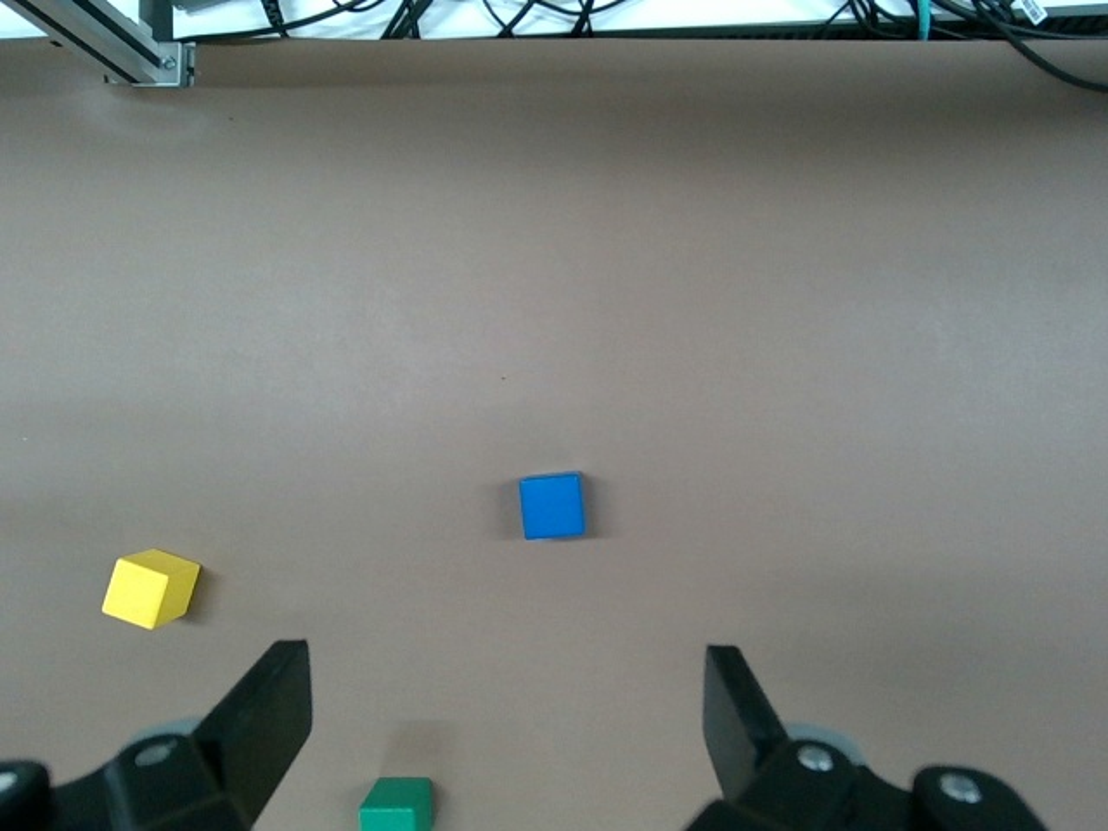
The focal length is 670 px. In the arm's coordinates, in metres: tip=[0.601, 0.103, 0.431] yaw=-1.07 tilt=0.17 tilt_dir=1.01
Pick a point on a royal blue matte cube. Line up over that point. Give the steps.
Royal blue matte cube: at (551, 497)
Going straight down, the gripper lands at: (581, 508)
Error right in the image ≈ -0.025 m
Error up in the image ≈ 0.009 m
Image right, in the arm's axes = (cos(yaw), sin(yaw)) = (cos(-1.07), sin(-1.07)) = (0.480, -0.877)
Image up, in the arm's axes = (-sin(yaw), cos(yaw)) = (0.877, 0.480)
Move = error right × image right + error up × image up = -0.025 × (0.480, -0.877) + 0.009 × (0.877, 0.480) = (-0.004, 0.026) m
Goal = tip + move = (0.601, 0.103) + (-0.004, 0.026) = (0.597, 0.129) m
Length of the move = √((-0.004)² + 0.026²) = 0.026 m
Lined up before moving (within 0.02 m)? 0.026 ≥ 0.02, so no
